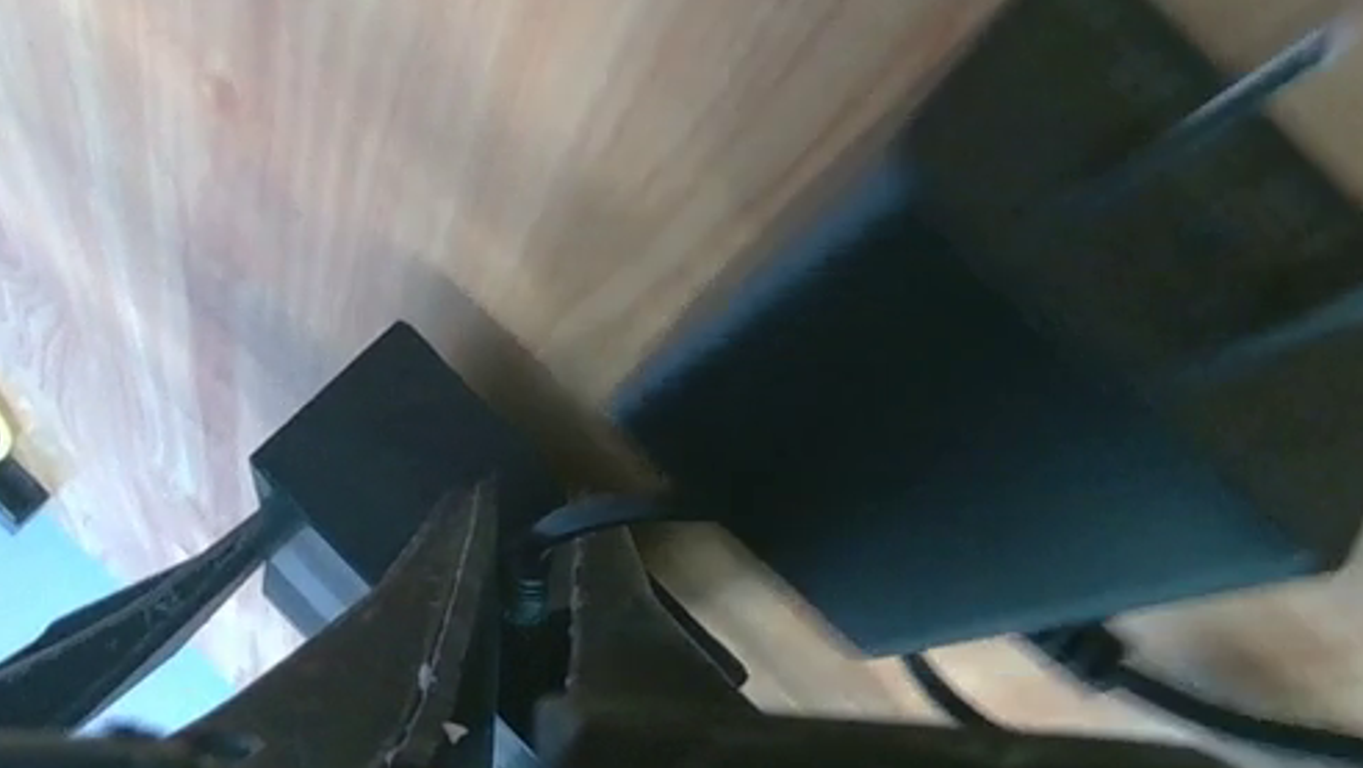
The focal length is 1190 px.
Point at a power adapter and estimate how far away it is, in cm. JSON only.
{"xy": [1034, 408], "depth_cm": 7.6}
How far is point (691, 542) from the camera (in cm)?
17.6
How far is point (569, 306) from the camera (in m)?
0.150
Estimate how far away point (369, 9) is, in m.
0.133
